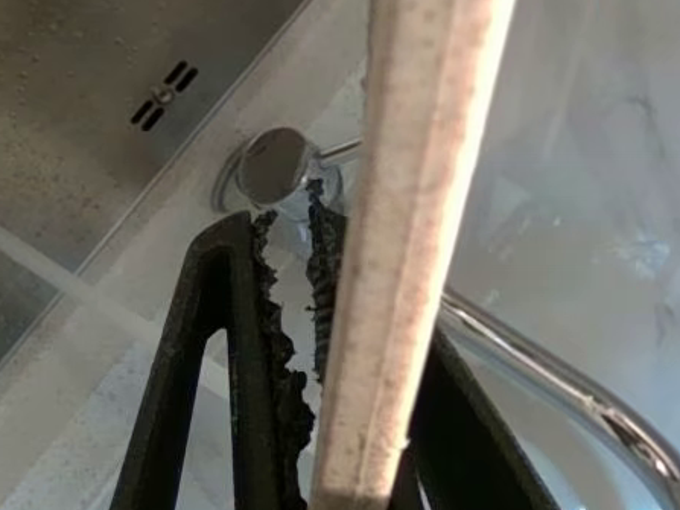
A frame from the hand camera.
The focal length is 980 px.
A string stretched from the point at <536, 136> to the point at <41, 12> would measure 35.6 centimeters.
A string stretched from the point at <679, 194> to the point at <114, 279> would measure 40.5 centimeters.
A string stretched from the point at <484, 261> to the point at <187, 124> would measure 23.6 centimeters.
